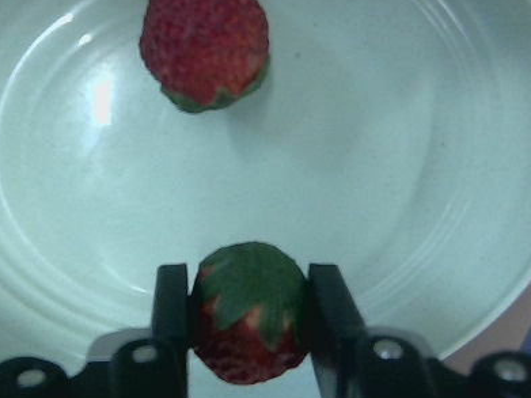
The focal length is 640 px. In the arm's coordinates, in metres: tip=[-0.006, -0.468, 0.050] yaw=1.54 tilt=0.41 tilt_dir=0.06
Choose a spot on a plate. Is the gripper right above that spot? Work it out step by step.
Plate: at (404, 151)
Going straight down, the gripper lands at: (250, 297)
Error right in the image ~ 0.049 m
Error up in the image ~ 0.012 m
Image right, in the arm's axes = (cos(yaw), sin(yaw)) = (cos(1.54), sin(1.54)) = (0.031, 1.000)
Image up, in the arm's axes = (-sin(yaw), cos(yaw)) = (-1.000, 0.031)
Move = error right * image right + error up * image up = 0.049 * (0.031, 1.000) + 0.012 * (-1.000, 0.031) = (-0.010, 0.049) m
Target = tip + move = (-0.006, -0.468) + (-0.010, 0.049) = (-0.016, -0.419) m
Length of the move = sqrt((-0.010)**2 + 0.049**2) = 0.050 m
Lined up (within 0.02 m)? 0.050 >= 0.02, so no
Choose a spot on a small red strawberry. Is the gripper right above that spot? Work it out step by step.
Small red strawberry: at (204, 44)
Going straight down, the gripper lands at: (250, 297)
Error right in the image ~ -0.010 m
Error up in the image ~ 0.061 m
Image right, in the arm's axes = (cos(yaw), sin(yaw)) = (cos(1.54), sin(1.54)) = (0.031, 1.000)
Image up, in the arm's axes = (-sin(yaw), cos(yaw)) = (-1.000, 0.031)
Move = error right * image right + error up * image up = -0.010 * (0.031, 1.000) + 0.061 * (-1.000, 0.031) = (-0.061, -0.008) m
Target = tip + move = (-0.006, -0.468) + (-0.061, -0.008) = (-0.067, -0.476) m
Length of the move = sqrt((-0.061)**2 + (-0.008)**2) = 0.062 m
Lined up (within 0.02 m)? 0.062 >= 0.02, so no
